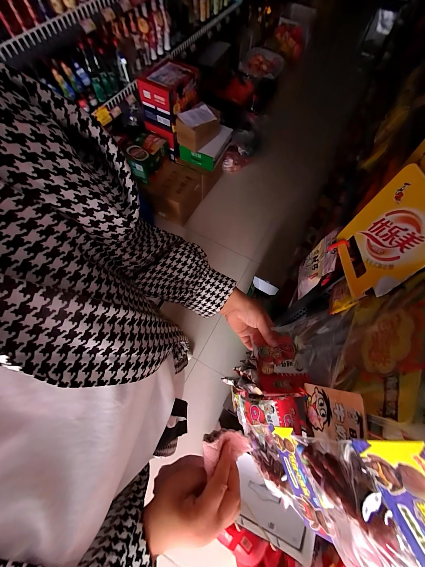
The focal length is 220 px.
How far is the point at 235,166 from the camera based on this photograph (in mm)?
2004

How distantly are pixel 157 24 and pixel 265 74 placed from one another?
1.12 metres

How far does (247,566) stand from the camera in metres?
0.87

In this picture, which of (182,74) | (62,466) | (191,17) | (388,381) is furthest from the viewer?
(191,17)

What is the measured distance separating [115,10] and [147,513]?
6.812 ft

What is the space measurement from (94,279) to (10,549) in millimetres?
185

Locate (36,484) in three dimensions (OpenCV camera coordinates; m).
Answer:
(-0.128, 0.145, 0.158)

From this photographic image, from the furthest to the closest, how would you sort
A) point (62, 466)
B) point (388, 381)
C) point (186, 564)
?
point (186, 564)
point (388, 381)
point (62, 466)

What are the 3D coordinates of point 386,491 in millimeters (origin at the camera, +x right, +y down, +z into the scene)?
(128, 153, 161)

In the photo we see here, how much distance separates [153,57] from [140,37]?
22.0cm

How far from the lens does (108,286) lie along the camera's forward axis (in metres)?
0.20

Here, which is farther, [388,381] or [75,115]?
[388,381]

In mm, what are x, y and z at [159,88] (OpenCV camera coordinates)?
(-317, -1176, 1315)

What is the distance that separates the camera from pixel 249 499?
71.9 cm

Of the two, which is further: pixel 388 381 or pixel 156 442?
pixel 156 442

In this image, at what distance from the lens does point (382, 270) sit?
1.044ft

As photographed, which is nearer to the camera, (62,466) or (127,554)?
(62,466)

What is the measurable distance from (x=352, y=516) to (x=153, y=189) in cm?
167.5

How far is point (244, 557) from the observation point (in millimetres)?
896

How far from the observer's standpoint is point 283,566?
0.76 meters

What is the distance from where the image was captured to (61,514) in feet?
0.54

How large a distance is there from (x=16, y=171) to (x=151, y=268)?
8.13 inches

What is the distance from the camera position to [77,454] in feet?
0.59
